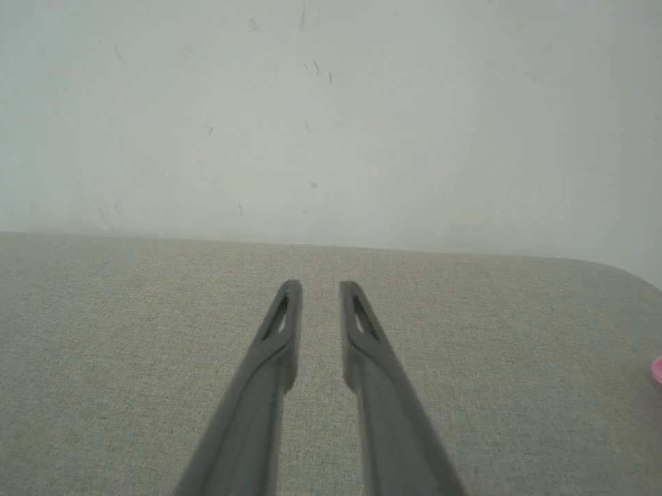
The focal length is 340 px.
Operator: How far into the scene is the spot at pixel [175, 337], counting from the camera? Use a full sentence.
Robot: The distance from the camera to the spot at pixel [175, 337] is 0.271 metres.
Operator: Tell me the distance from the viewpoint to the spot at pixel [500, 241]. Use a full sentence.
Robot: The depth of the spot at pixel [500, 241] is 0.550 metres.
Operator: Is distance camera to the spot at pixel [521, 194] smaller than 1 metre?
Robot: Yes.
Operator: Kindly provide the distance between the spot at pixel [175, 337] and the spot at pixel [121, 43]. Reply in plain English.
Robot: Straight-line distance, the spot at pixel [175, 337] to the spot at pixel [121, 43]: 0.431 metres.
Operator: between the spot at pixel [636, 64] and the spot at pixel [354, 468] which is further from camera
Use a full sentence.
Robot: From the camera's viewpoint, the farther of the spot at pixel [636, 64] and the spot at pixel [354, 468] is the spot at pixel [636, 64].
Operator: What's the camera depth reading for the spot at pixel [121, 43]? Use a full sentence.
Robot: By my estimate, the spot at pixel [121, 43] is 0.452 metres from the camera.
